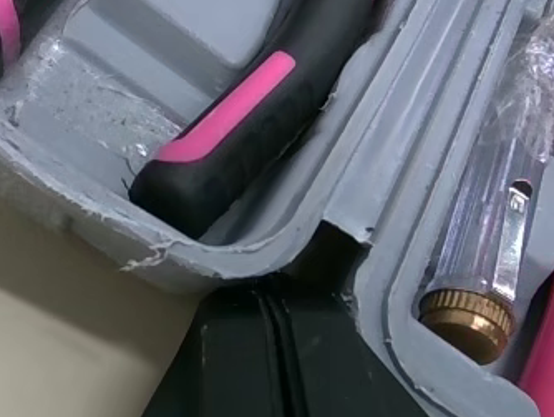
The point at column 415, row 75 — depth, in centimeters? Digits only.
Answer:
10.8
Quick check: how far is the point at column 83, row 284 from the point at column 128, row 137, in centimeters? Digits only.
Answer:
2.3
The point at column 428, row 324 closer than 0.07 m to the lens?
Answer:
no
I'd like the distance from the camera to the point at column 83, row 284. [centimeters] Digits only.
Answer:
9.1
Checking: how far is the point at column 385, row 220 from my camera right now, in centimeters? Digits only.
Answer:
9.4
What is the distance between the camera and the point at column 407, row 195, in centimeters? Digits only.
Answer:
9.8
